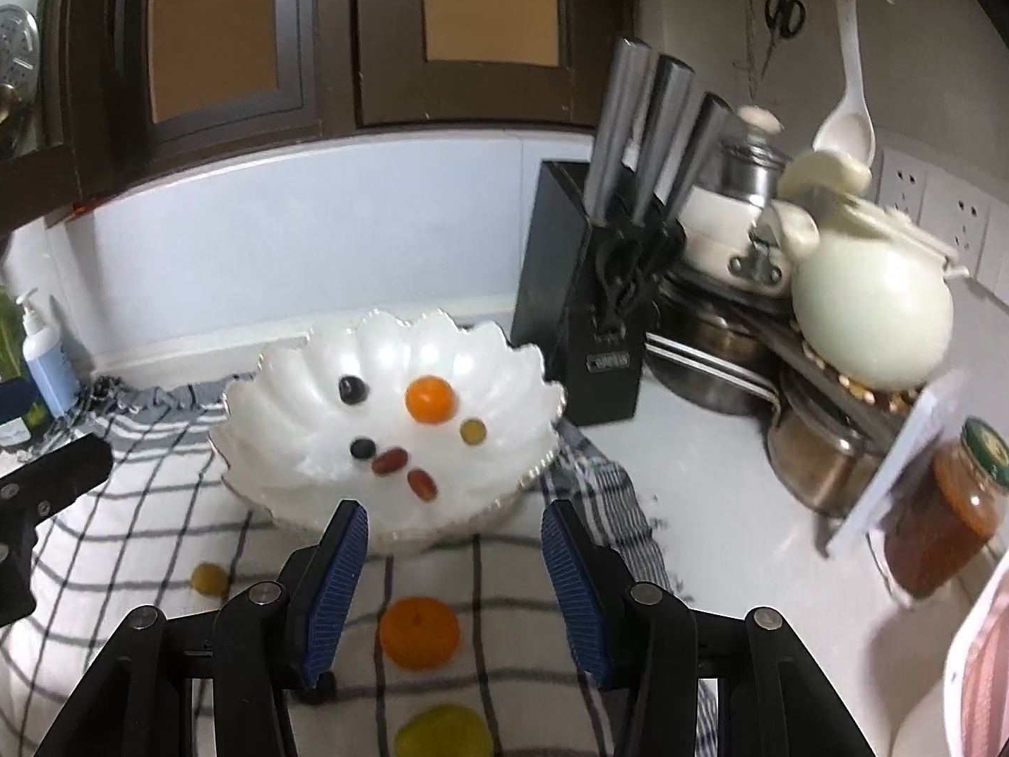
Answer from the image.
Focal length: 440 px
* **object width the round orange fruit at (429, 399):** 4.6 centimeters
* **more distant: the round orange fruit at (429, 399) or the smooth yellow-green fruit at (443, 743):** the round orange fruit
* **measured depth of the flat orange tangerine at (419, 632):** 21.4 centimeters
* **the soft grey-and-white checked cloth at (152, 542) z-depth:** 28.8 centimeters
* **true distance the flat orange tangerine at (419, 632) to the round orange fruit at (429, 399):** 21.4 centimeters
